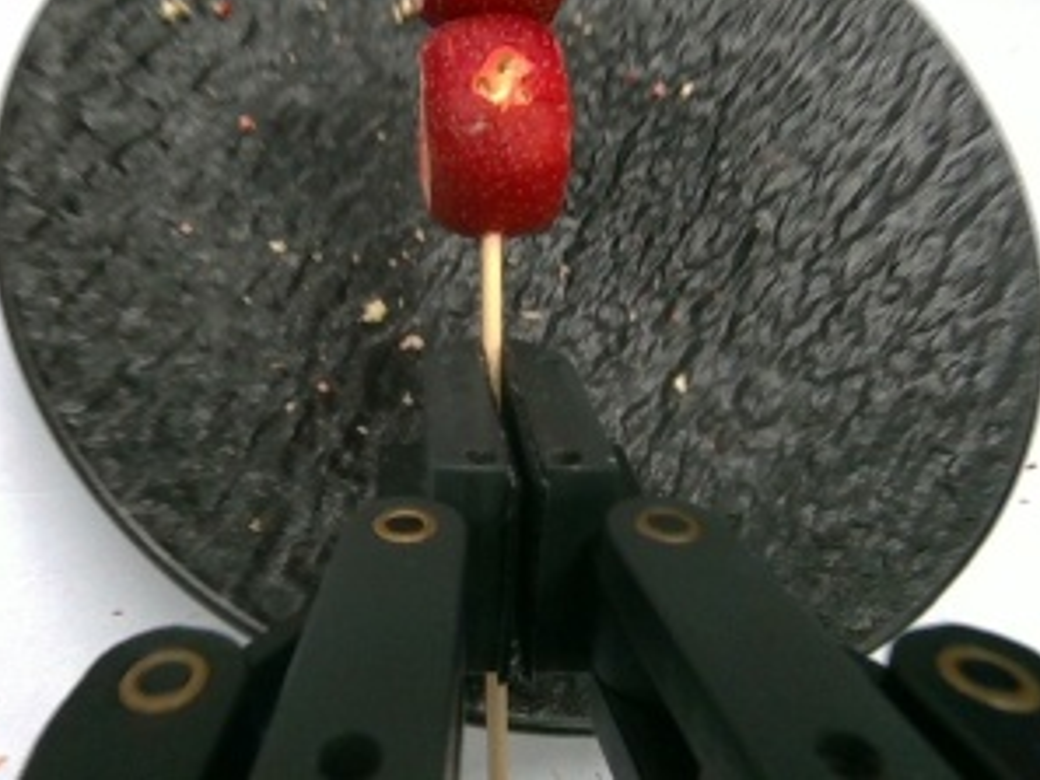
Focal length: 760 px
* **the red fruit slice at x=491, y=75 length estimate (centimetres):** 3
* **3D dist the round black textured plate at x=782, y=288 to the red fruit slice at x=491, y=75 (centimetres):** 10
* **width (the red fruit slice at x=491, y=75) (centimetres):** 2
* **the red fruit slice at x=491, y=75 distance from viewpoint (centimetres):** 9
